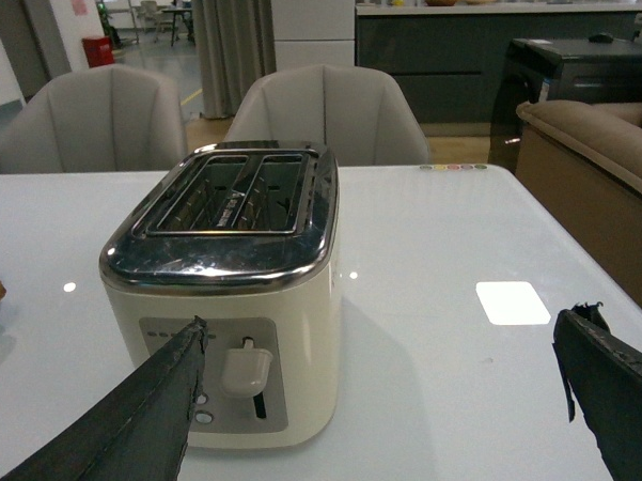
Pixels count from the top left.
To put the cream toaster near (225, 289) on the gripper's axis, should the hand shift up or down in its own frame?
down

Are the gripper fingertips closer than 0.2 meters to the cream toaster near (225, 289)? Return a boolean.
true

